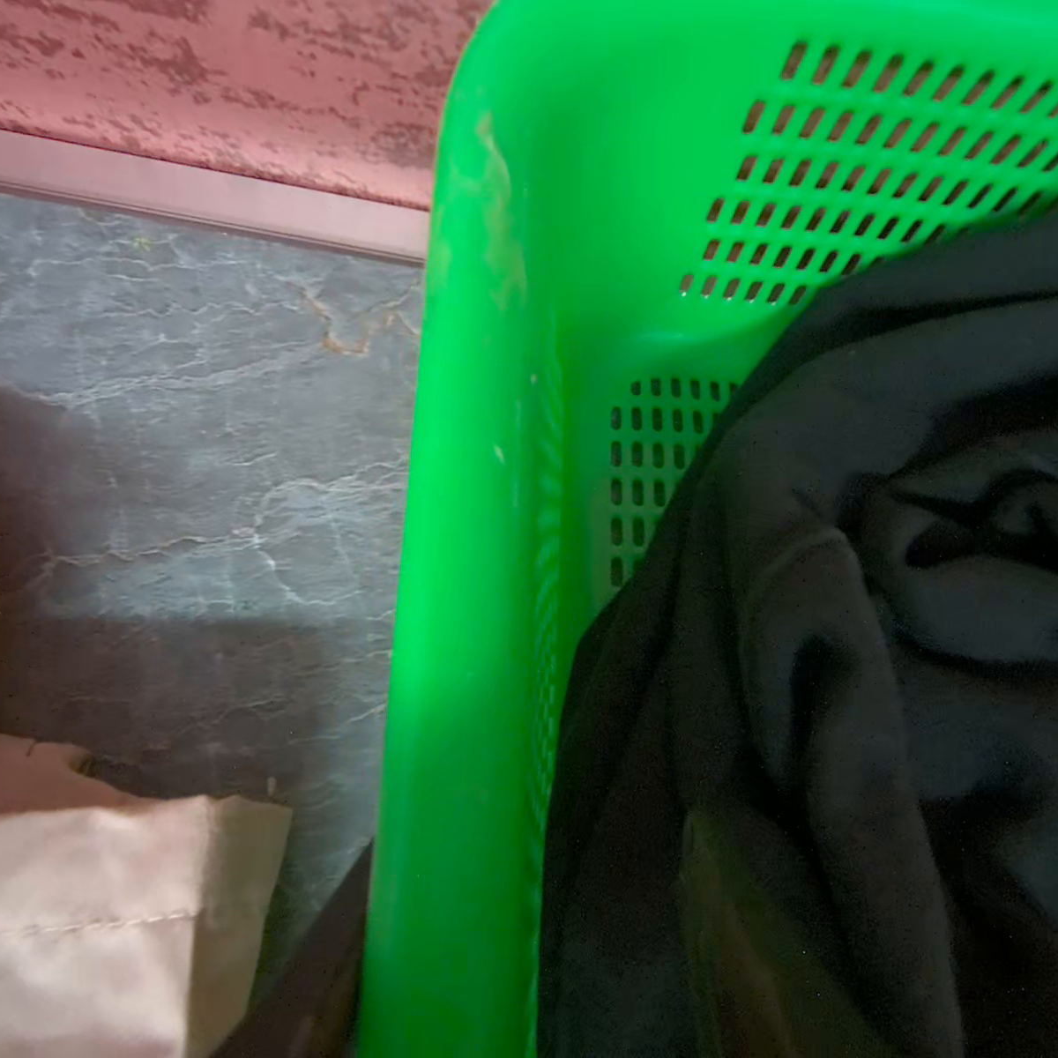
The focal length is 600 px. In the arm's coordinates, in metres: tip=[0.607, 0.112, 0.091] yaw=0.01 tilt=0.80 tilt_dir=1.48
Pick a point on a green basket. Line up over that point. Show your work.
Green basket: at (696, 156)
Spot straight below the gripper: (505, 800)
Gap right in the image ≈ 0.035 m
Gap up in the image ≈ 0.131 m
Image right, in the arm's axes = (cos(yaw), sin(yaw)) = (cos(0.01), sin(0.01)) = (1.000, 0.010)
Image up, in the arm's axes = (-sin(yaw), cos(yaw)) = (-0.010, 1.000)
Move = gap right · image right + gap up · image up = 0.035 · (1.000, 0.010) + 0.131 · (-0.010, 1.000) = (0.034, 0.131) m
New position = tip + move = (0.607, 0.112) + (0.034, 0.131) = (0.641, 0.243) m
Distance to move = √(0.034² + 0.131²) = 0.135 m
Lined up before the move (within 0.02 m)? 0.135 ≥ 0.02, so no
